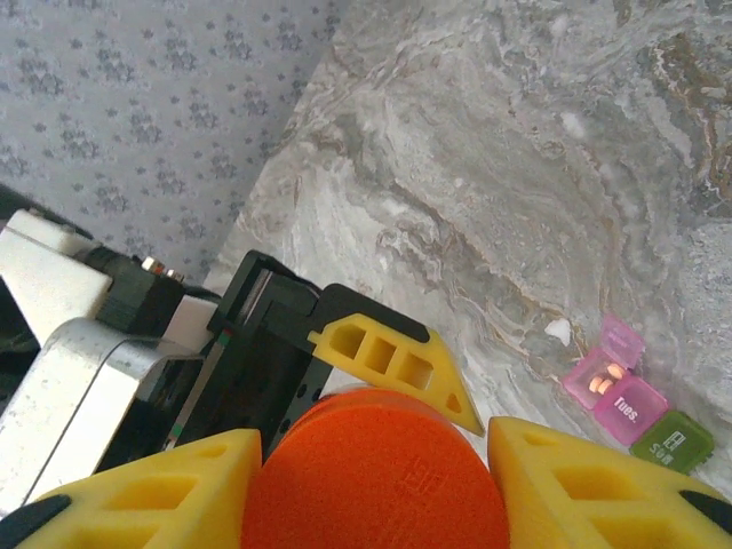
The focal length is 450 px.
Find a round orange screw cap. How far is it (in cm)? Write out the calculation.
Pixel: (372, 471)
Opposite edges: (262, 468), (486, 468)
Size in pixels = 486 - 262 = 224 px
True size ≈ 4.1 cm
Distance = focal length × true size / size in pixels = 450 × 4.1 / 224 = 8.2 cm
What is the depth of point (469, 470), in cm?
8.1
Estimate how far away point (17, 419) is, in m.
0.089
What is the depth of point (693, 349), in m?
0.290
